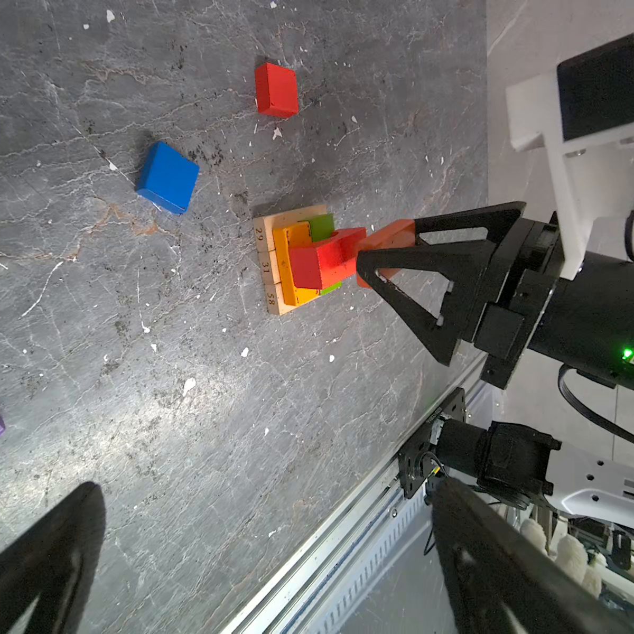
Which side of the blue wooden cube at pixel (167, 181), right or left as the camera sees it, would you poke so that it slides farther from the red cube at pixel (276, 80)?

Right.

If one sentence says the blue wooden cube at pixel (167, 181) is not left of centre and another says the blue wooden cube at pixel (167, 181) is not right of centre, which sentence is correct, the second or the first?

The second.

